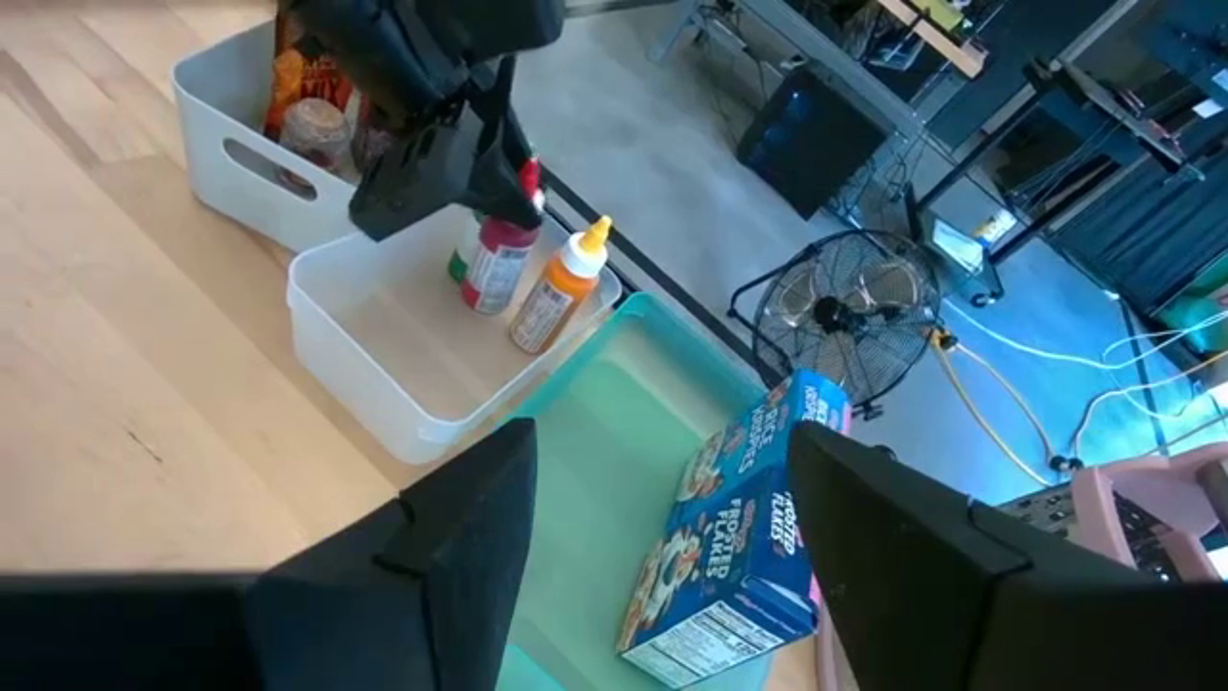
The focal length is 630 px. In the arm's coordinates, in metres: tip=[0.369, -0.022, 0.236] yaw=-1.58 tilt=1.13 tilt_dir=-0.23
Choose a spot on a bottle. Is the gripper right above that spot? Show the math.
Bottle: at (492, 260)
Going straight down, the gripper lands: below the image
Gap right in the image ≈ -0.007 m
Gap up in the image ≈ 0.245 m
Image right, in the arm's axes = (cos(yaw), sin(yaw)) = (cos(-1.58), sin(-1.58)) = (-0.009, -1.000)
Image up, in the arm's axes = (-sin(yaw), cos(yaw)) = (1.000, -0.009)
Move = gap right · image right + gap up · image up = -0.007 · (-0.009, -1.000) + 0.245 · (1.000, -0.009) = (0.245, 0.005) m
New position = tip + move = (0.369, -0.022) + (0.245, 0.005) = (0.614, -0.017) m
Distance to move = √(0.245² + 0.005²) = 0.245 m
Lined up (within 0.02 m)? 0.245 ≥ 0.02, so no
